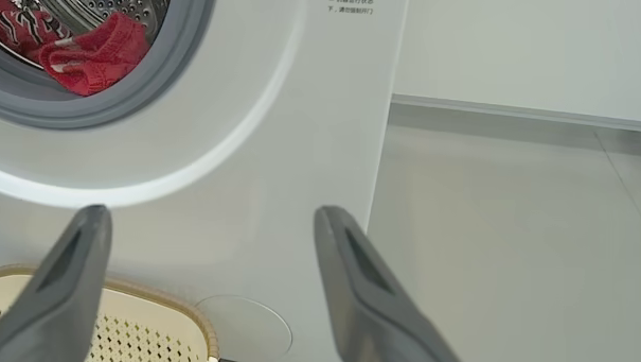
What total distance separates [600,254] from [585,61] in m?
0.327

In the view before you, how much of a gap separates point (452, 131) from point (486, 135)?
5.9 centimetres

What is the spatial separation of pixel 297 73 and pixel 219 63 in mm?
62

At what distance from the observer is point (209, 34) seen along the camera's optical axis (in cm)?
36.6

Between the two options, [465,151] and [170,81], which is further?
[465,151]

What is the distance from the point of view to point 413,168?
975 millimetres

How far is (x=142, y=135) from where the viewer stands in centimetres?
42.0

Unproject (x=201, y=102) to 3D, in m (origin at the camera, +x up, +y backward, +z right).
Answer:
(0.061, -0.398, -0.091)

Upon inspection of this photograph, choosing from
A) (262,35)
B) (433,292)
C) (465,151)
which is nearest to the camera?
(262,35)

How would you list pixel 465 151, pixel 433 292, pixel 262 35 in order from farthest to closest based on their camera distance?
pixel 465 151 → pixel 433 292 → pixel 262 35

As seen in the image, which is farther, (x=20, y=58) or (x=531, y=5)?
(x=531, y=5)

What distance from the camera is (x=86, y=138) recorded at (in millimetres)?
425

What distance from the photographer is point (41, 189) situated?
1.489ft

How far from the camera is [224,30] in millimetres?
364

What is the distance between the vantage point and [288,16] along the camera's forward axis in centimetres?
35.4

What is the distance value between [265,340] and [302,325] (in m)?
0.047

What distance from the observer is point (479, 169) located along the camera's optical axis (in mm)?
986

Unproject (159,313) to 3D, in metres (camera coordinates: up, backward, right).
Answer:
(-0.127, -0.478, -0.150)

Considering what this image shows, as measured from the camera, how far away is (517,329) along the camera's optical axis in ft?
2.294

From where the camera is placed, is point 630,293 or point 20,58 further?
point 630,293

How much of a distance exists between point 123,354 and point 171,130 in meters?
0.259

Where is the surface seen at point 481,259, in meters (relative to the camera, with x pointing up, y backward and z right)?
(-0.108, -0.795, 0.215)

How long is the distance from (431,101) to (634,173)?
13.57 inches
